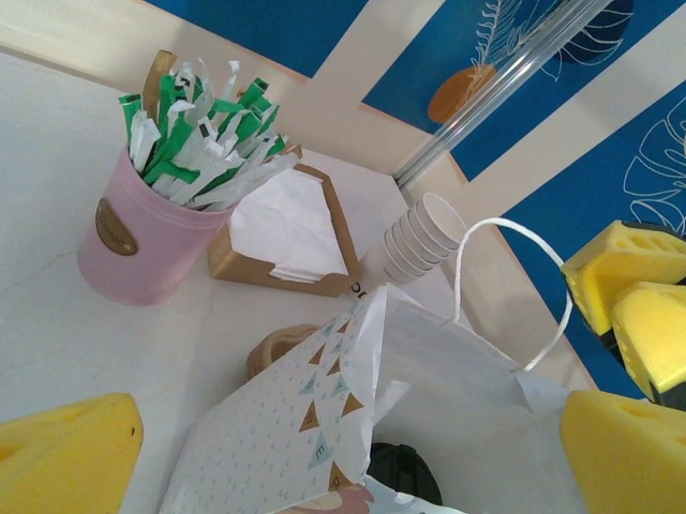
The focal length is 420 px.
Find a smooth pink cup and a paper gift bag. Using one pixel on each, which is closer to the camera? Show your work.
Smooth pink cup: pixel (144, 240), depth ~ 35.8 cm
Paper gift bag: pixel (391, 374), depth ~ 31.2 cm
Comparison: 31.2 < 35.8
Closer to the camera: paper gift bag
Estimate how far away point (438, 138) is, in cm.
99.3
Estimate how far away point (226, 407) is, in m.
0.337
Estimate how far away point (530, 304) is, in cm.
84.4
